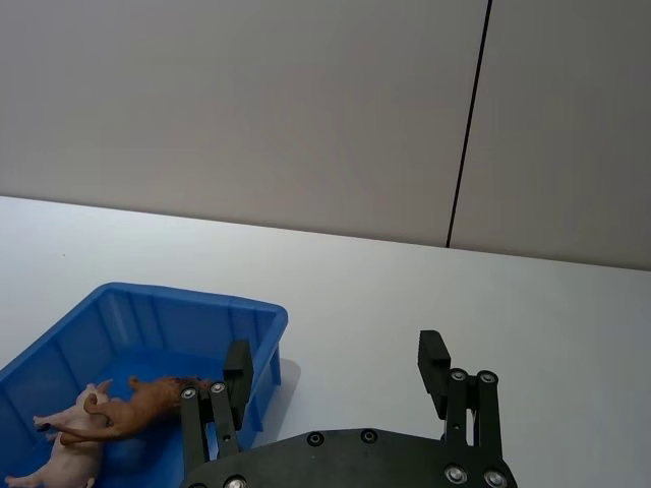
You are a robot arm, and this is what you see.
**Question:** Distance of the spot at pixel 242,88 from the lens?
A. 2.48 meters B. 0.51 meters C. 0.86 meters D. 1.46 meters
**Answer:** B.

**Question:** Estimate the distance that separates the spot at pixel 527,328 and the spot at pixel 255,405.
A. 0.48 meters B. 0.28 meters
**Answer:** B.

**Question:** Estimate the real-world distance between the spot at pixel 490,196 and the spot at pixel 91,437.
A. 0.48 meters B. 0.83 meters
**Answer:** A.

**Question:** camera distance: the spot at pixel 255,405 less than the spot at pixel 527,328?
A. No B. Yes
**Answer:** B.

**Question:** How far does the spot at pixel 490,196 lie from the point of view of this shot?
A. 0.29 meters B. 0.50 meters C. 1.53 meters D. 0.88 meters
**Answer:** B.

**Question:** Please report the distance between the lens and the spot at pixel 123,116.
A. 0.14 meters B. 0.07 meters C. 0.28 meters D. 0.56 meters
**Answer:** D.

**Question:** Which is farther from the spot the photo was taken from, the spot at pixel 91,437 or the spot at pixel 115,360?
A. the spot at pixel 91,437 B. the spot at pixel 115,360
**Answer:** B.

